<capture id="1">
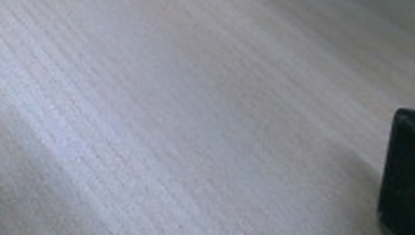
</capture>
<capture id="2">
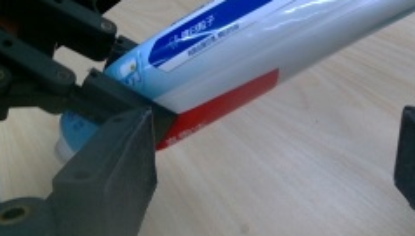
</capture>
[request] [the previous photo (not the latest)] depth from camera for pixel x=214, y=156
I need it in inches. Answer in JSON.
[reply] {"answer_in": 4.3}
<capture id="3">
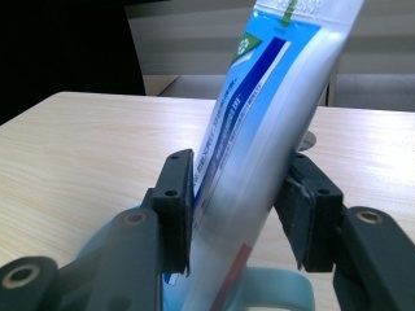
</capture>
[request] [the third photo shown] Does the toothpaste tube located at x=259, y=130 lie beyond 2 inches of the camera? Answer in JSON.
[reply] {"answer": true}
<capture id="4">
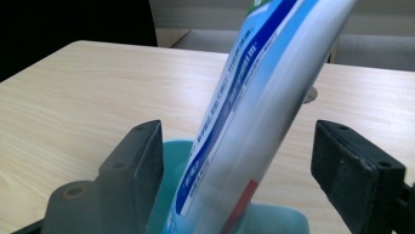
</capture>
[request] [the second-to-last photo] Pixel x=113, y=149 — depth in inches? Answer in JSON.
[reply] {"answer_in": 16.1}
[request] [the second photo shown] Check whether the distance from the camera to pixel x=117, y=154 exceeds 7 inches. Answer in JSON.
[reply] {"answer": false}
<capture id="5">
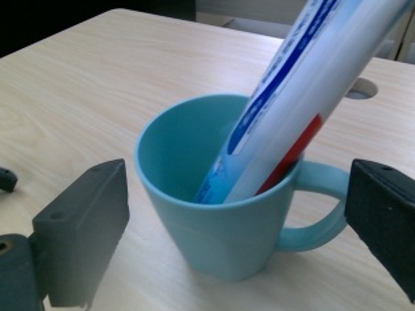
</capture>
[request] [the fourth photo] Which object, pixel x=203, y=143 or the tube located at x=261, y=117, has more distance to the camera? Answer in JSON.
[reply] {"answer": "pixel x=203, y=143"}
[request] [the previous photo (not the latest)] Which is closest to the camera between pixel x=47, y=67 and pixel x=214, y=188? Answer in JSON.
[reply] {"answer": "pixel x=214, y=188"}
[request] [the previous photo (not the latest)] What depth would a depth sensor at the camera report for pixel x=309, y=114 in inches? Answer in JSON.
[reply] {"answer_in": 12.4}
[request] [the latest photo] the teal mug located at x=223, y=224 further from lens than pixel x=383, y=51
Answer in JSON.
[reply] {"answer": false}
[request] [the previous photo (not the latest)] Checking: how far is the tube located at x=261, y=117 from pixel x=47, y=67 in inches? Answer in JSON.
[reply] {"answer_in": 23.2}
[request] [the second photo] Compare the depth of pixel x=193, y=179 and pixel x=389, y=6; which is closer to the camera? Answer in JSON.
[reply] {"answer": "pixel x=389, y=6"}
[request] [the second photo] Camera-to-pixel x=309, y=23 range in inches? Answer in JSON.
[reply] {"answer_in": 5.3}
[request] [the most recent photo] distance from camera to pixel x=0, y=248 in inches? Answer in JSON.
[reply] {"answer_in": 2.4}
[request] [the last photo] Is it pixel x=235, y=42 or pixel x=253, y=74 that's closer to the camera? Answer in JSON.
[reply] {"answer": "pixel x=253, y=74"}
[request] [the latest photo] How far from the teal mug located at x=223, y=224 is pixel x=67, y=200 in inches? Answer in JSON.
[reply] {"answer_in": 3.1}
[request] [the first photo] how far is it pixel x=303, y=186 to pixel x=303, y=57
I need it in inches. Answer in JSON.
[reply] {"answer_in": 1.3}
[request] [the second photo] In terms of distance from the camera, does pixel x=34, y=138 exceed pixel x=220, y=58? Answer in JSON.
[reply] {"answer": true}
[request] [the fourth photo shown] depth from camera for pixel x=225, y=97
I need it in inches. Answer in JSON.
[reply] {"answer_in": 4.0}
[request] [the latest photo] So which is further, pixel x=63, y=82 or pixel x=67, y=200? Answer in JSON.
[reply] {"answer": "pixel x=63, y=82"}
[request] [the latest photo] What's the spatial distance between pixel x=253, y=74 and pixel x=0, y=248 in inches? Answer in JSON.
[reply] {"answer_in": 14.6}
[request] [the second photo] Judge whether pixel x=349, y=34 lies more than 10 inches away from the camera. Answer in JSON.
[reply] {"answer": false}
